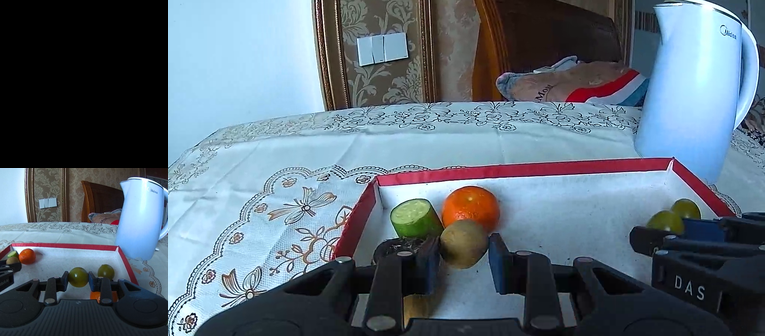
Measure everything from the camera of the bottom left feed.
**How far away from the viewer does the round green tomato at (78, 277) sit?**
126 mm

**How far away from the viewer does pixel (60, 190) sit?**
804 mm

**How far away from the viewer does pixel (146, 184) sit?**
162 mm

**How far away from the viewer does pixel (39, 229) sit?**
429 mm

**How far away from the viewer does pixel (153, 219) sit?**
200 mm

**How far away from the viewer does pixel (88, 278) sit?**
133 mm

